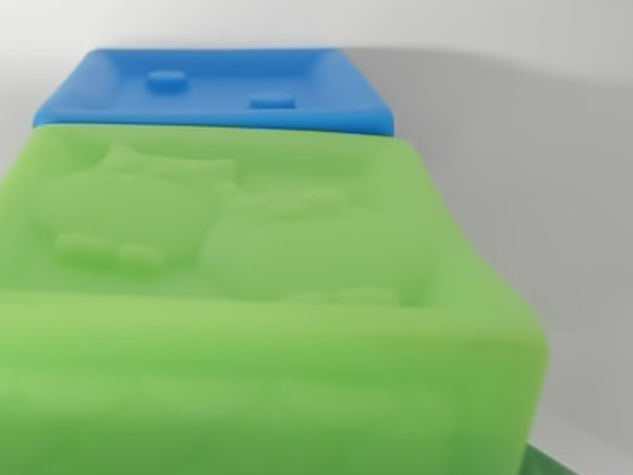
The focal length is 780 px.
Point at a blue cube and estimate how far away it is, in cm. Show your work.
Pixel: (134, 98)
Endpoints: (63, 83), (373, 92)
Apparent span = sqrt((373 - 63)^2 + (92 - 83)^2) = 310 px
Actual span ≈ 5.3 cm
Depth = focal length * actual span / apparent span = 780 * 5.3 / 310 = 13.3 cm
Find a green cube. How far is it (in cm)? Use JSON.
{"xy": [179, 315], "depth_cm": 6.9}
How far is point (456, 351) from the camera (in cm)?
6.9
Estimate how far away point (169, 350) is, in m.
0.07
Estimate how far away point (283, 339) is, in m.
0.07
